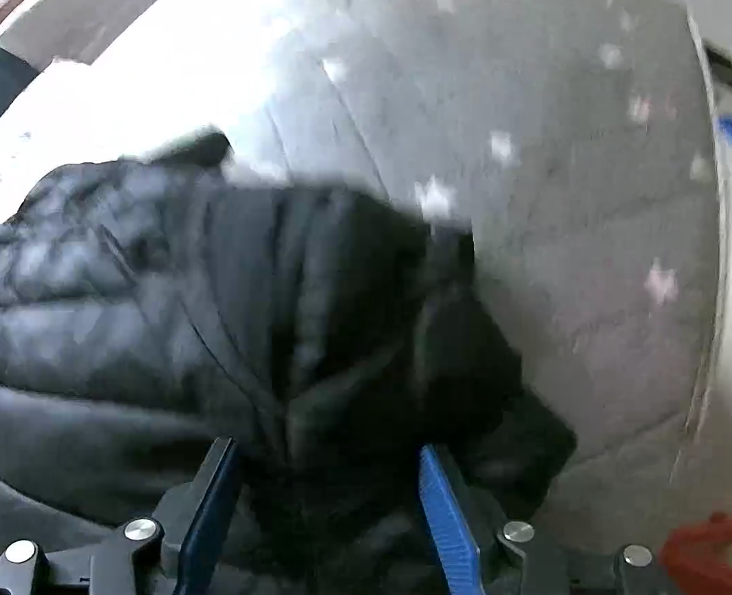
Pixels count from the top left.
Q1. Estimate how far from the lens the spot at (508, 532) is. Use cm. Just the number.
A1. 7.1

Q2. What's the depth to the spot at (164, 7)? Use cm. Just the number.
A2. 49.5

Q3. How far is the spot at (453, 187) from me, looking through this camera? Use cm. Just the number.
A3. 23.1

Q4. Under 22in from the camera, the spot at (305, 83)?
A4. yes

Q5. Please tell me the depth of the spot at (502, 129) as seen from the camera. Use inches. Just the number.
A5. 9.6

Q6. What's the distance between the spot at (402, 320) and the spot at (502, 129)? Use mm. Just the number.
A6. 180

